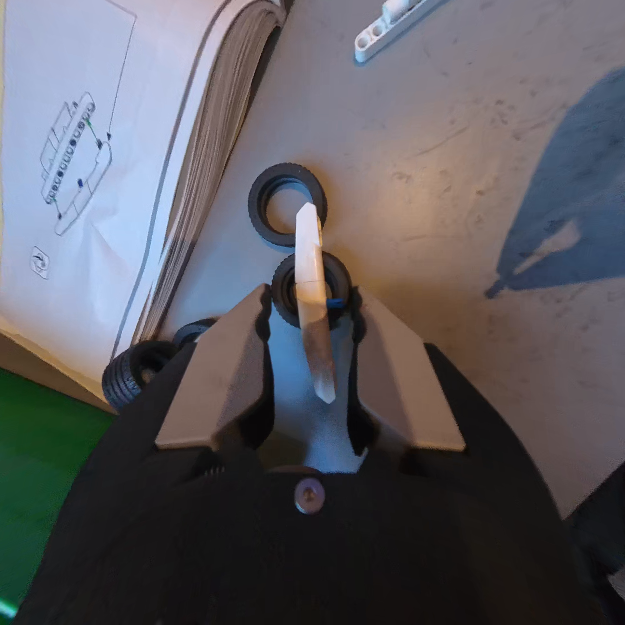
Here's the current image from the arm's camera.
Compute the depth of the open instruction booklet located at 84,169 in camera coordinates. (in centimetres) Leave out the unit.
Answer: 13.9
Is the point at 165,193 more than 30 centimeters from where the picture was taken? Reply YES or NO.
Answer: NO
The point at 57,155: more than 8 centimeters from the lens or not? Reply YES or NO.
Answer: YES
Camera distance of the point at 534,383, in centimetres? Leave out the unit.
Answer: 14.7
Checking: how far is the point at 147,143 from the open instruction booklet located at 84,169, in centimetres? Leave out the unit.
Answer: 4.3
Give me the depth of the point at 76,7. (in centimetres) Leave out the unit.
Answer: 11.6
